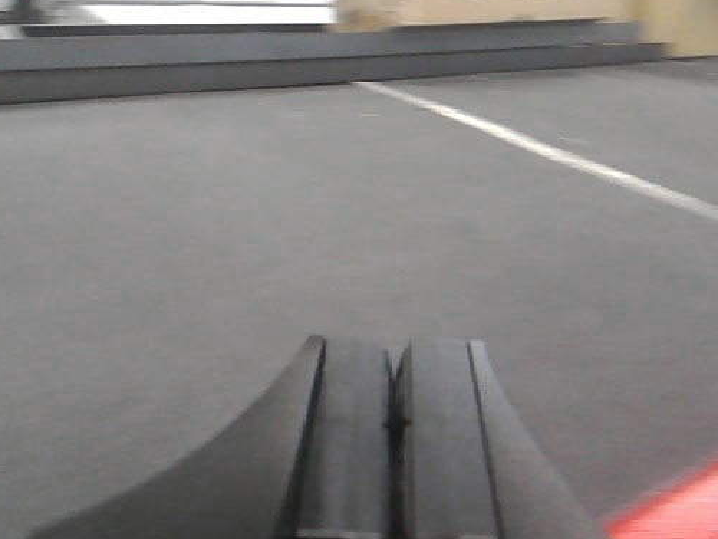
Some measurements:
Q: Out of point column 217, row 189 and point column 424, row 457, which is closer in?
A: point column 424, row 457
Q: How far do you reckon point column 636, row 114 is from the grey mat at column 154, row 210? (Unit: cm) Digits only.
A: 72.9
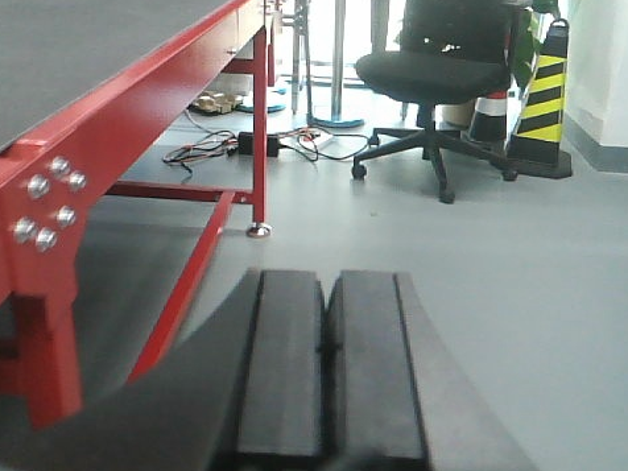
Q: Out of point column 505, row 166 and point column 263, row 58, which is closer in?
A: point column 263, row 58
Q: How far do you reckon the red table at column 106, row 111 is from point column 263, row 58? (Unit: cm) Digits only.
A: 121.0
